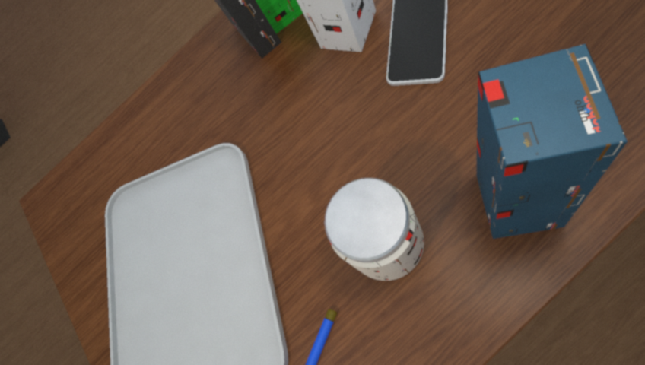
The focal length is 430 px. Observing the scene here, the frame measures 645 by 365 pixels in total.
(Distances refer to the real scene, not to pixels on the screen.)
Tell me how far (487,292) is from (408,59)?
0.296 meters

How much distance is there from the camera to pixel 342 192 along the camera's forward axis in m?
0.399

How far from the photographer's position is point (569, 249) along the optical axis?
0.419 m

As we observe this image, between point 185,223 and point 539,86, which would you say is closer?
point 539,86

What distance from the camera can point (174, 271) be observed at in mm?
549

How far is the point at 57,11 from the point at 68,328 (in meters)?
1.489

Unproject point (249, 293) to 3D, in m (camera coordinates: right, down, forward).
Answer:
(-0.086, 0.131, 0.506)

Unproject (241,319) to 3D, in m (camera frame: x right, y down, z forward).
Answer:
(-0.094, 0.160, 0.497)

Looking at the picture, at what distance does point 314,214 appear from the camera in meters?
0.518

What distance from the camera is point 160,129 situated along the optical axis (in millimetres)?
648

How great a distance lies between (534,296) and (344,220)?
0.663 feet

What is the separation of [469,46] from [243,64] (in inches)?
12.69

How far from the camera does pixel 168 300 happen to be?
53.7 cm

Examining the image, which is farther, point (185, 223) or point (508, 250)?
point (185, 223)

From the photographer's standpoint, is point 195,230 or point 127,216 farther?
point 127,216

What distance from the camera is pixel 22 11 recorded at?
2.108 meters

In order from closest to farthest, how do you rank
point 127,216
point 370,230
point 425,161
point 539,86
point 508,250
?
1. point 539,86
2. point 370,230
3. point 508,250
4. point 425,161
5. point 127,216

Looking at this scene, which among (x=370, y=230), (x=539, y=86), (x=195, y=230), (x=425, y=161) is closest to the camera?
(x=539, y=86)

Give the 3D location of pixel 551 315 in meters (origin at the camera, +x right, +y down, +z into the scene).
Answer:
(0.511, 0.297, 0.955)

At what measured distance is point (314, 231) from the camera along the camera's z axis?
0.510 meters

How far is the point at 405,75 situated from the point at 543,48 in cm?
16.0

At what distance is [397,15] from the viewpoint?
22.56 inches

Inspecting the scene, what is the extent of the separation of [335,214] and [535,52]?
1.042ft
